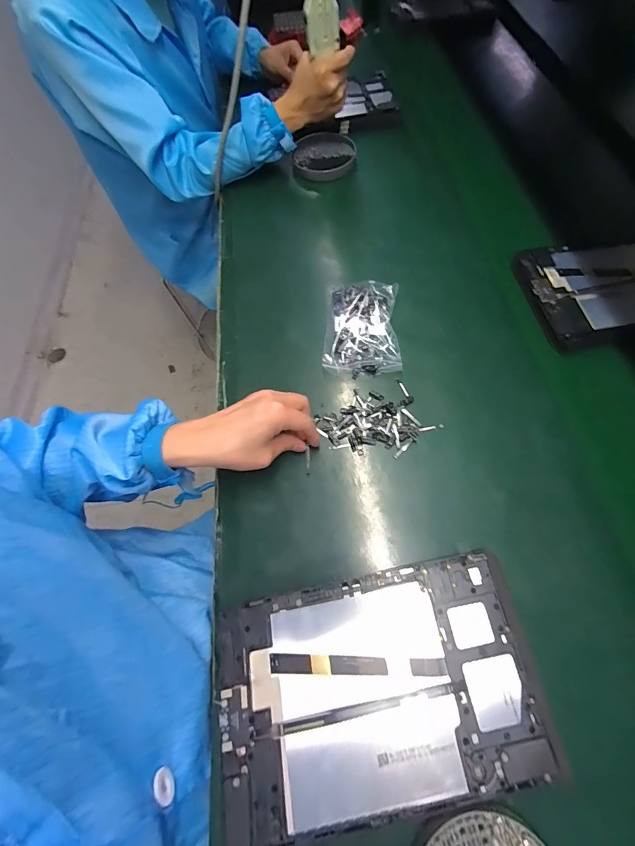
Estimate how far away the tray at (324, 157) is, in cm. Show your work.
Opposite edges: (292, 157), (356, 157)
Actual size ≈ 11.7 cm
Size in the image = 356 - 292 = 64 px
Focal length ≈ 370 px
Distance = focal length * actual size / size in the image = 370 * 11.7 / 64 = 67.6 cm
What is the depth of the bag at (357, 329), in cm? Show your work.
Opposite edges: (362, 281), (362, 374)
Actual size ≈ 12.1 cm
Size in the image = 374 - 281 = 93 px
Distance = focal length * actual size / size in the image = 370 * 12.1 / 93 = 48.1 cm
